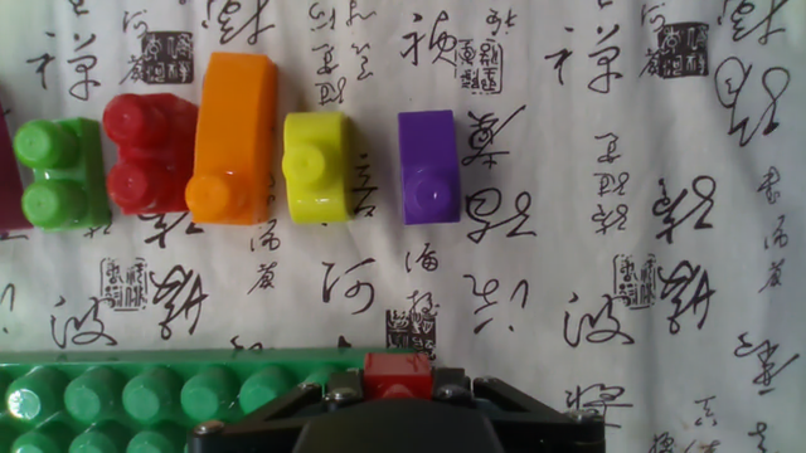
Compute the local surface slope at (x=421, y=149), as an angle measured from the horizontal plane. 27°.
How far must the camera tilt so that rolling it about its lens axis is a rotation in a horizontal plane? 3°.
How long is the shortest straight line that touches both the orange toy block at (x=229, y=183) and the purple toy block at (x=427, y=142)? 7.0 cm.
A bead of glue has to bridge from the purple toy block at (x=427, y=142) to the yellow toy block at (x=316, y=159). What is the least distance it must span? 2.7 cm.
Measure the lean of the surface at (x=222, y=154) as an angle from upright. 79°.
